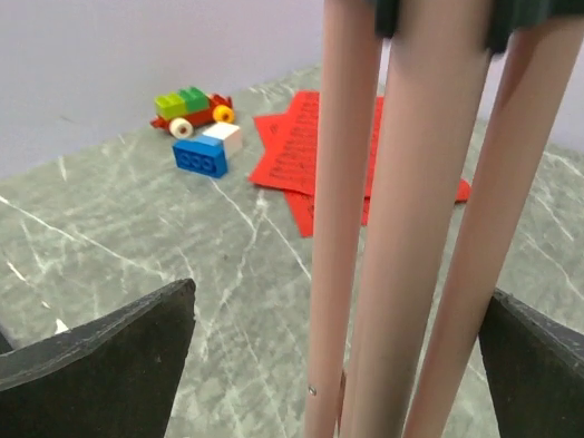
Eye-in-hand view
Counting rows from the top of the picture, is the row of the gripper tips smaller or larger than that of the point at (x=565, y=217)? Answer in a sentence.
The row number is larger for the gripper tips.
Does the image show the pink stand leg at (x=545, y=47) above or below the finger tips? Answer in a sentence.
The pink stand leg at (x=545, y=47) appears above the finger tips in the image.
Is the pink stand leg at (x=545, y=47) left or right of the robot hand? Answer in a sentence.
To center on the pink stand leg at (x=545, y=47), the arm must translate right.
